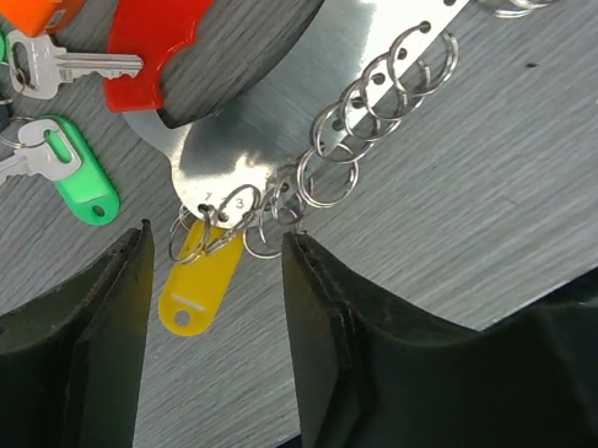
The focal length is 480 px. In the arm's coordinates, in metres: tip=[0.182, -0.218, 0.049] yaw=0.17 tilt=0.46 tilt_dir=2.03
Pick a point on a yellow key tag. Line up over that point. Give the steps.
Yellow key tag: at (197, 286)
Going straight down, the gripper lands at: (234, 193)
Gap right in the image: about -0.011 m
Gap up in the image: about -0.031 m
Image right, in the arm's axes = (cos(yaw), sin(yaw)) = (cos(0.17), sin(0.17)) = (0.986, 0.169)
Image up, in the arm's axes = (-sin(yaw), cos(yaw)) = (-0.169, 0.986)
Move = gap right * image right + gap up * image up = -0.011 * (0.986, 0.169) + (-0.031) * (-0.169, 0.986) = (-0.006, -0.032) m
New position = tip + move = (0.182, -0.218) + (-0.006, -0.032) = (0.176, -0.250) m
Length of the move = sqrt((-0.006)^2 + (-0.032)^2) = 0.033 m
Lined up before the move (within 0.02 m)? 0.033 >= 0.02, so no
